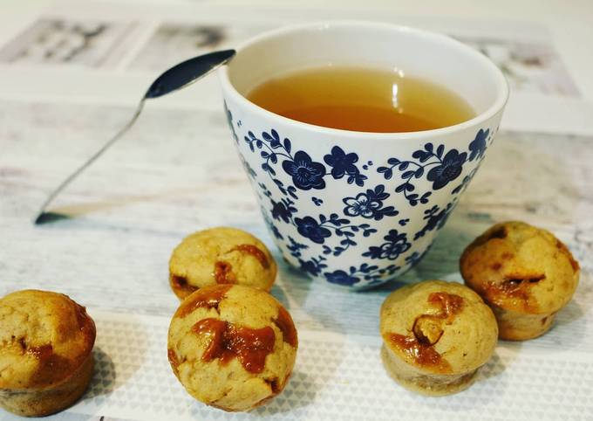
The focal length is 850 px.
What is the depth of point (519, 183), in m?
0.373
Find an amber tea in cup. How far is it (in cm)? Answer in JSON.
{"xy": [362, 100], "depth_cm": 31.4}
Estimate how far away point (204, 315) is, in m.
0.259
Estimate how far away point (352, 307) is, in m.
0.305
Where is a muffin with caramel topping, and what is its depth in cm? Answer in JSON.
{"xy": [232, 346], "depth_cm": 25.4}
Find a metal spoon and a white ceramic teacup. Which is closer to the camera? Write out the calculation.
Metal spoon: pixel (154, 92), depth ≈ 32.2 cm
White ceramic teacup: pixel (358, 171), depth ≈ 25.6 cm
Depths: 25.6 < 32.2
Closer to the camera: white ceramic teacup
